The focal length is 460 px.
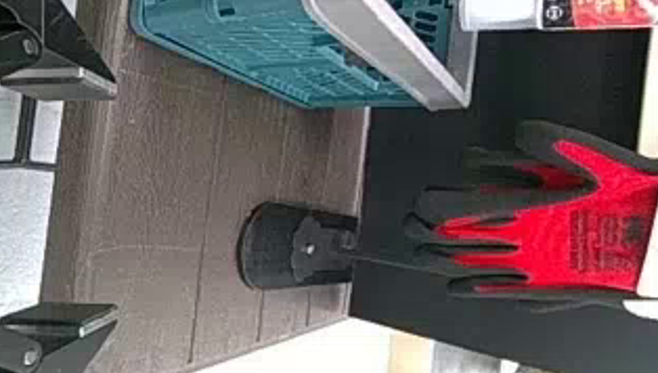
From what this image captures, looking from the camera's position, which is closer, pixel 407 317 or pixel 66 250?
pixel 66 250

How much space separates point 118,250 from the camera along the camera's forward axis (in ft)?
0.848

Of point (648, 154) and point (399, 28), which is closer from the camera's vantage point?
point (399, 28)

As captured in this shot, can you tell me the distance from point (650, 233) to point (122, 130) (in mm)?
305

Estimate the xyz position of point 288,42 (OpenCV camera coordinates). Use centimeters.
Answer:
(-2.2, -7.7, 24.6)

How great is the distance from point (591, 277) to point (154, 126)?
0.282 metres

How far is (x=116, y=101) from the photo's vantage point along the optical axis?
0.250 metres

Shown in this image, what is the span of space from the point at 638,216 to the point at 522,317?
214 mm

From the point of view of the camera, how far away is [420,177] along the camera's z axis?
0.504 m

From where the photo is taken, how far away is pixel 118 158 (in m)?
0.253

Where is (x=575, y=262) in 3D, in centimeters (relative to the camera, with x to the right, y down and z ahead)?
(15.1, 4.7, 28.4)

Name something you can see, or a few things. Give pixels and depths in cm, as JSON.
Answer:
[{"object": "red gloves", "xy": [573, 218], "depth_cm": 28.3}, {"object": "basket", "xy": [216, 7], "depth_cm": 20.0}]

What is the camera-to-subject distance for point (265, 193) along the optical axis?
0.378 metres

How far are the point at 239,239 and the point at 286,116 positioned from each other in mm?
116

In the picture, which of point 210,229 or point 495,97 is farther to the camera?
point 495,97

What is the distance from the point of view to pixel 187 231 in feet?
0.999

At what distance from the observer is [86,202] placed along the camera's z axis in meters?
0.236

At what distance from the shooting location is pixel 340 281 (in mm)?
502
